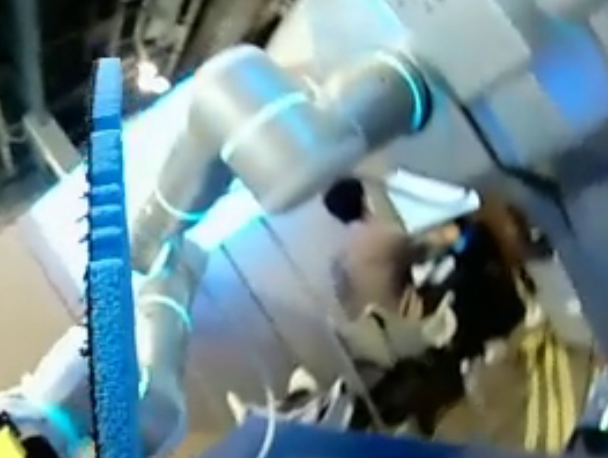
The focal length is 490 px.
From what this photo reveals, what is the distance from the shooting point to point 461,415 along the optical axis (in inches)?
81.63

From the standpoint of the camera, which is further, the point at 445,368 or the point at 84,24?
the point at 84,24

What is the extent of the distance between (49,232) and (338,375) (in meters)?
1.54

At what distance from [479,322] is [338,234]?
2.771ft

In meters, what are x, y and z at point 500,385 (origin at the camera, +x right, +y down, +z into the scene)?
(0.972, 0.649, 2.114)

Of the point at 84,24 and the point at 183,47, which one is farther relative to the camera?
the point at 183,47

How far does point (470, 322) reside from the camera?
7.636 ft

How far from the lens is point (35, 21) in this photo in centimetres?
471.7

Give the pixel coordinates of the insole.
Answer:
(114, 301)

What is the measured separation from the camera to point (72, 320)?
7.185 ft

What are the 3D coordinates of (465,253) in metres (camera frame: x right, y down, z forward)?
(0.834, 0.084, 2.410)

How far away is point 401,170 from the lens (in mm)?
773

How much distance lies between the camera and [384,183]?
284.8 centimetres

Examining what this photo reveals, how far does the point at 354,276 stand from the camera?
84.73 inches

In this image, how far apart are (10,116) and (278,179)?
6818mm

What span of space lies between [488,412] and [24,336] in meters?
2.25

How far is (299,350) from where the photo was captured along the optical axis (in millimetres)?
2369

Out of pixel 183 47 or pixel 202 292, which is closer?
pixel 202 292
